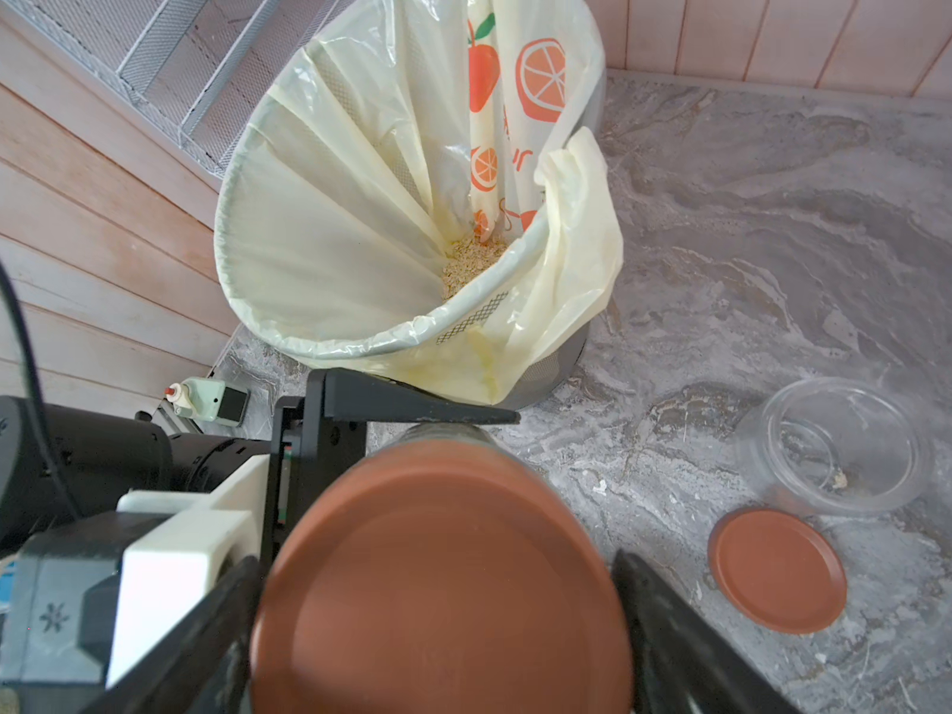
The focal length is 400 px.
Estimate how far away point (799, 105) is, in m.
0.417
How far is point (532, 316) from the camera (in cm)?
18.9
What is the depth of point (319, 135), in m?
0.335
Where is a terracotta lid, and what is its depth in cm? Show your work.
Pixel: (777, 569)
Edges: (743, 612), (811, 528)
Span in the image = √((811 − 743)² + (612 − 528)²) = 108 px
Actual span ≈ 8.1 cm
Depth = focal length × actual span / span in the image = 400 × 8.1 / 108 = 30.0 cm
